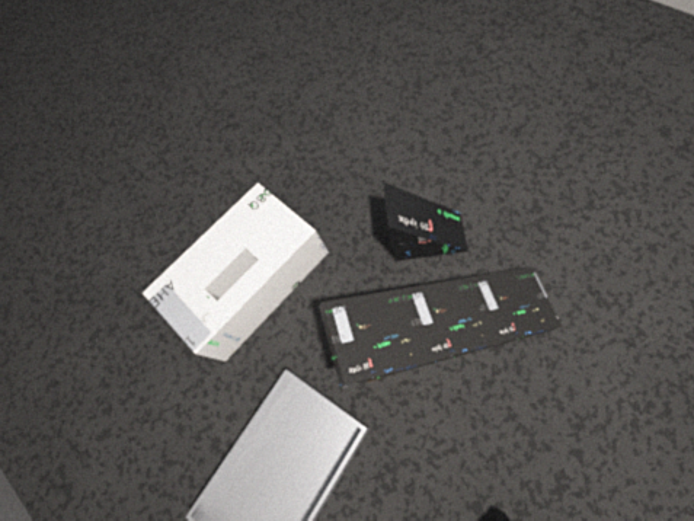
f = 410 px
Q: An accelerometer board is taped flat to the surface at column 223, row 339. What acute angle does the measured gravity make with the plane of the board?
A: about 0°
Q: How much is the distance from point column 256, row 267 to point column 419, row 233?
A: about 6 inches
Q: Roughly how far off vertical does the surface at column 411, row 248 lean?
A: about 0°
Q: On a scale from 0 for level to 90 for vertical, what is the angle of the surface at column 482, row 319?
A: about 29°
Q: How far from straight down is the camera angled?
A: about 23°
